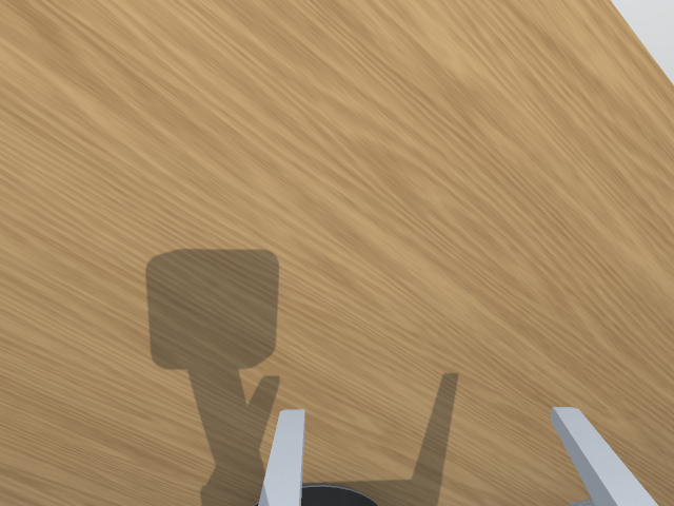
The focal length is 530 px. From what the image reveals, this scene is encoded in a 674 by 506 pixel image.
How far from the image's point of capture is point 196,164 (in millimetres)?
185

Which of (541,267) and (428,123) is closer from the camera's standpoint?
(428,123)

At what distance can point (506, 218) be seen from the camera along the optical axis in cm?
20.7

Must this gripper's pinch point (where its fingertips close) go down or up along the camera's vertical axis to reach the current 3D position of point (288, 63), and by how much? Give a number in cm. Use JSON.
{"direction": "up", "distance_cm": 10.4}

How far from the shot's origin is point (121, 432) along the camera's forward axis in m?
0.252

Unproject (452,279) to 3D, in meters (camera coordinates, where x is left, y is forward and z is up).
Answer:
(-0.048, 0.221, -0.011)

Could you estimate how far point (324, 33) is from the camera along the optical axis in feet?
0.543

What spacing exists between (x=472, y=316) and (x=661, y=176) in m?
0.092

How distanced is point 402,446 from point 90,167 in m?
0.199

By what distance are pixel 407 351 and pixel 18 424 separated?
0.181m

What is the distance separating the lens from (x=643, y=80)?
0.182m

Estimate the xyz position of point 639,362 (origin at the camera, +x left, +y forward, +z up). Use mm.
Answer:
(-147, 257, -53)

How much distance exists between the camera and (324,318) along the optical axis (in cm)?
22.6

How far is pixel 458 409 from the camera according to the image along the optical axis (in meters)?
0.264

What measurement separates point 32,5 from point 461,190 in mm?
151

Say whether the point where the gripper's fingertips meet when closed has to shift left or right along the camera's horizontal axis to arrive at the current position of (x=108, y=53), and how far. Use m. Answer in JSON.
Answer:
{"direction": "left", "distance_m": 0.095}

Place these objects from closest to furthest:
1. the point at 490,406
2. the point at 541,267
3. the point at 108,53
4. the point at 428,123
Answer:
the point at 108,53 < the point at 428,123 < the point at 541,267 < the point at 490,406

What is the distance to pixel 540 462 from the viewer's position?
0.959ft

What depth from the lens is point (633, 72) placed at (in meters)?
0.181

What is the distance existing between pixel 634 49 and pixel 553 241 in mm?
75

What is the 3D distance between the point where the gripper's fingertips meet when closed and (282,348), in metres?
0.103

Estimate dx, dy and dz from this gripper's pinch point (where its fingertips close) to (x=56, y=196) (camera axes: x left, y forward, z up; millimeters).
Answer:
(123, 44, 63)

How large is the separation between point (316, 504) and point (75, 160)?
0.199m

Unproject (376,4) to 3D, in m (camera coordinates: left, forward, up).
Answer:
(-0.012, 0.162, 0.076)

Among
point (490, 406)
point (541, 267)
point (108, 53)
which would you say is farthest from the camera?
point (490, 406)

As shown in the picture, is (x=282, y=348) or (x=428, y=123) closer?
(x=428, y=123)

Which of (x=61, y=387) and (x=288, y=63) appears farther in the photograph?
(x=61, y=387)
